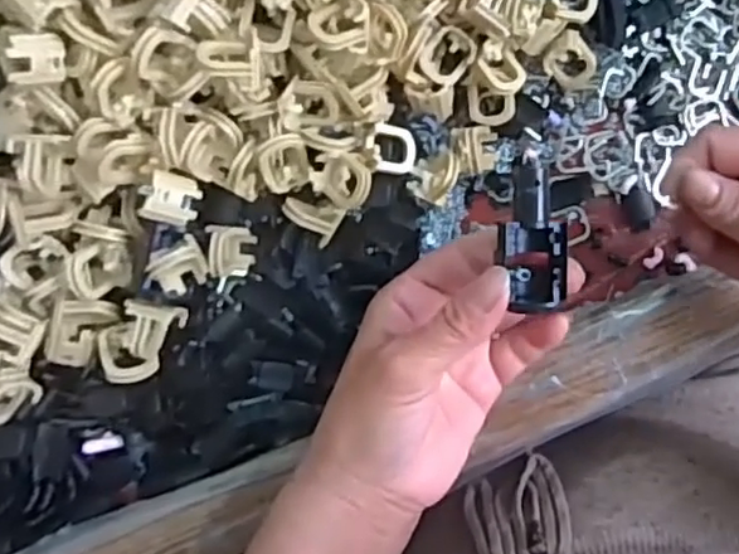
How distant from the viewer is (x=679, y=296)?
1.170 ft

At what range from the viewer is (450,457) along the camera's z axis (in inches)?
12.44

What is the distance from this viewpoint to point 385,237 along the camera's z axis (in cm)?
37.1

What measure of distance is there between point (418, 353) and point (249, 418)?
0.132 meters

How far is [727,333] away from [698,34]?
0.489ft

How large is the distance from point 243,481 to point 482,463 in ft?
0.359

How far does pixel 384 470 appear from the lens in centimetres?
29.2

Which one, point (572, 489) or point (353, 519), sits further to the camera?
point (572, 489)

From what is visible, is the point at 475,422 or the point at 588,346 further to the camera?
the point at 588,346

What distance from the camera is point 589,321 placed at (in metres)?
0.366

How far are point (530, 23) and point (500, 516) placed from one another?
23.8 centimetres

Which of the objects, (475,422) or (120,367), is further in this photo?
(120,367)

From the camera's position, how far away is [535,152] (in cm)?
36.9

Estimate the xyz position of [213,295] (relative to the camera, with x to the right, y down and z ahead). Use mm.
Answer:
(-68, 8, 383)

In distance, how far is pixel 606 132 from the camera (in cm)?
37.1

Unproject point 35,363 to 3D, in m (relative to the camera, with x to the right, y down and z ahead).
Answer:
(-0.142, 0.037, 0.387)

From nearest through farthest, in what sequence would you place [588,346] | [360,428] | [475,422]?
[360,428] < [475,422] < [588,346]

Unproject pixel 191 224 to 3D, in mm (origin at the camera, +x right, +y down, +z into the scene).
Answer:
(-74, -23, 363)

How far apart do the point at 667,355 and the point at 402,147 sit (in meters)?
0.161

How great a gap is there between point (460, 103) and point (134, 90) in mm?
141

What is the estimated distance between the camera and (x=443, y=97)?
1.167 feet

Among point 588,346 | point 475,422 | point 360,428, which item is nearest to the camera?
point 360,428

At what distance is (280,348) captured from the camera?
0.381 metres
